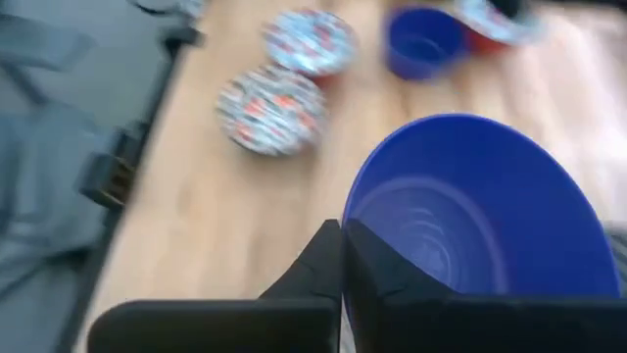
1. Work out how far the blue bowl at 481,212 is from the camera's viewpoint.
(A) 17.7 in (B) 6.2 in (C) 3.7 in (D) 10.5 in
(B) 6.2 in
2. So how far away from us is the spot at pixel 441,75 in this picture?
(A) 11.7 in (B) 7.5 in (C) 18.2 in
(C) 18.2 in
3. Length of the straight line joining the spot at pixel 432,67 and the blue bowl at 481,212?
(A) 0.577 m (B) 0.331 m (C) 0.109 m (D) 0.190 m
(B) 0.331 m
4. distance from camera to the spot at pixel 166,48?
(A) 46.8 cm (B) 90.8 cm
(A) 46.8 cm
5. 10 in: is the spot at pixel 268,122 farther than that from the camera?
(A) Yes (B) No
(A) Yes
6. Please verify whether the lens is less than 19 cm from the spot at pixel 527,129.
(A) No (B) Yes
(A) No
